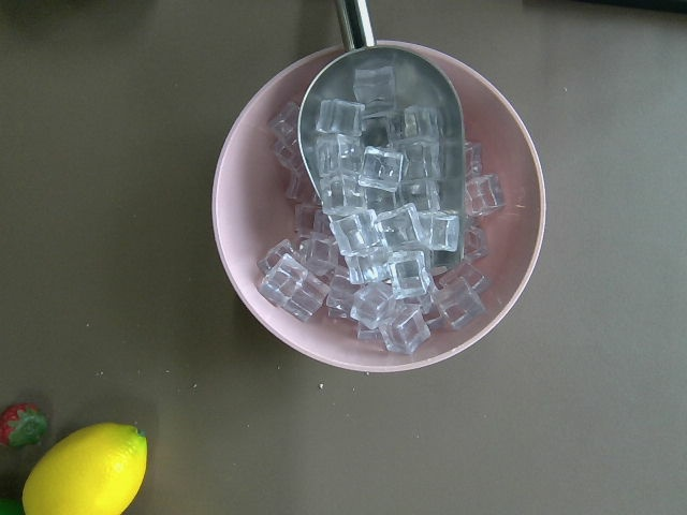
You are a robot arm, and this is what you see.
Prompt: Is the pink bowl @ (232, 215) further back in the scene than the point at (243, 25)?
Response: No.

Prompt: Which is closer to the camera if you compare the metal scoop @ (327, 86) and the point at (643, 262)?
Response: The metal scoop @ (327, 86).

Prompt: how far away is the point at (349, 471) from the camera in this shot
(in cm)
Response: 38.5 cm.

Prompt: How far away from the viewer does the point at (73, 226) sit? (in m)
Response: 0.395 m.

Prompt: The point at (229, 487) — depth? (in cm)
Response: 38.4 cm.

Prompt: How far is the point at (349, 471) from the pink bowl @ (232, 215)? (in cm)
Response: 21.9 cm.

